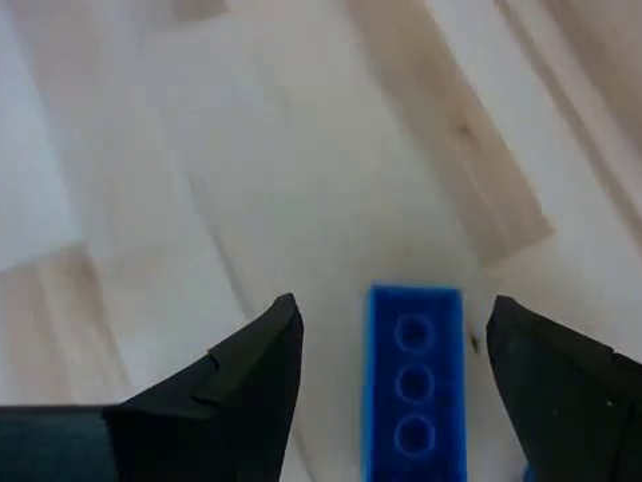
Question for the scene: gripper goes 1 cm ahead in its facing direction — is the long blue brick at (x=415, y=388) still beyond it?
Yes

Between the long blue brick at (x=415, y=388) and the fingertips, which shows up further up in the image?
In the image, the fingertips appear further up.

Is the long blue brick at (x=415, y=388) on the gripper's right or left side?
It's right for the long blue brick at (x=415, y=388).

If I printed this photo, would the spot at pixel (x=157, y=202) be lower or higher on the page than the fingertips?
In the photo, the spot at pixel (x=157, y=202) appears higher than the fingertips.

